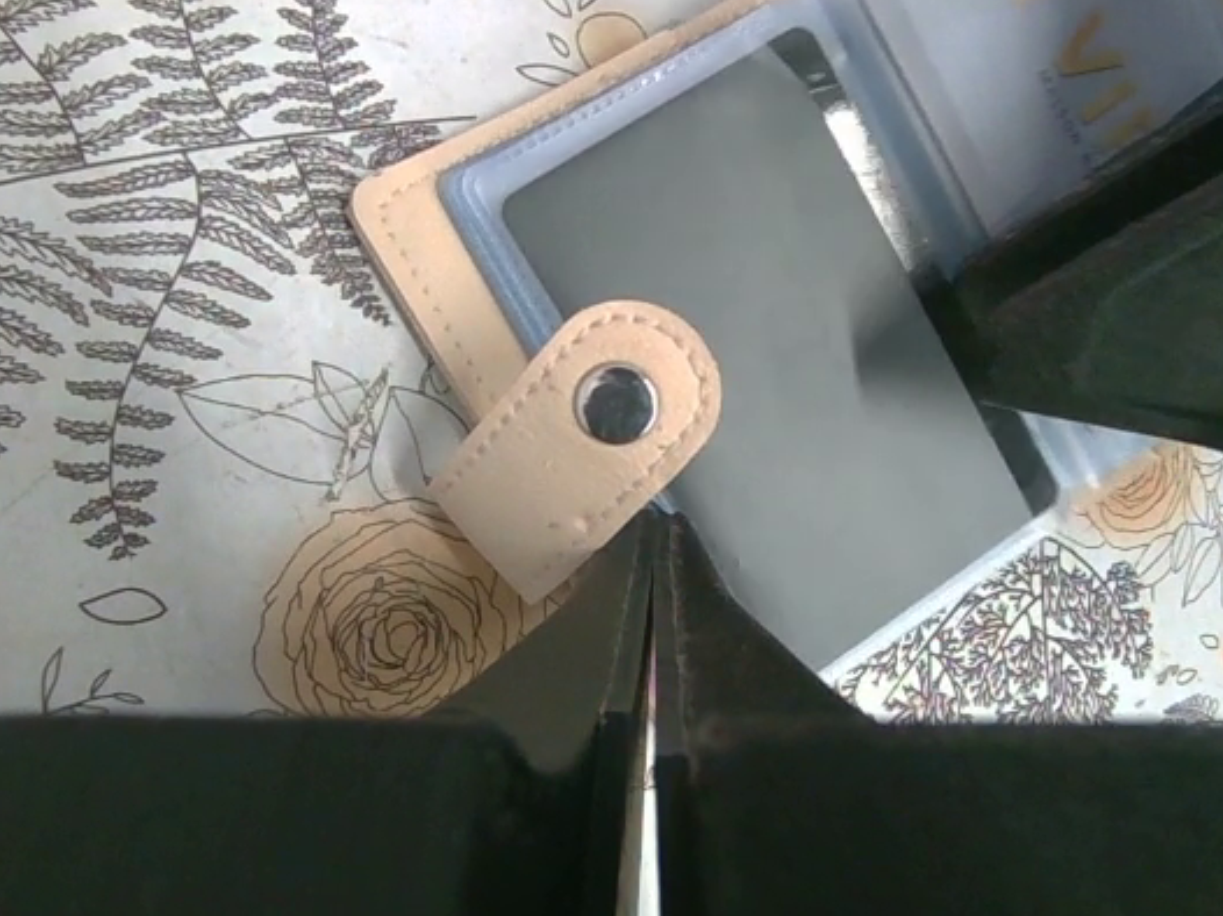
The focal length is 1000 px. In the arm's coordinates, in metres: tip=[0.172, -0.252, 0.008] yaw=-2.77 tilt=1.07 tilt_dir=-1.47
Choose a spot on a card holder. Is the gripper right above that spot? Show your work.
Card holder: pixel (417, 273)
Going straight down, the gripper lands at: (638, 536)
Error right in the picture ≈ -0.037 m
Error up in the picture ≈ 0.036 m
Picture right, in the arm's axes = (cos(yaw), sin(yaw)) = (cos(-2.77), sin(-2.77)) = (-0.932, -0.363)
Picture up, in the arm's axes = (-sin(yaw), cos(yaw)) = (0.363, -0.932)
Move = error right * picture right + error up * picture up = -0.037 * (-0.932, -0.363) + 0.036 * (0.363, -0.932) = (0.048, -0.020) m
Target = tip + move = (0.172, -0.252) + (0.048, -0.020) = (0.220, -0.272) m
Length of the move = sqrt(0.048^2 + (-0.020)^2) = 0.052 m
Lined up (within 0.02 m)? 0.052 >= 0.02, so no
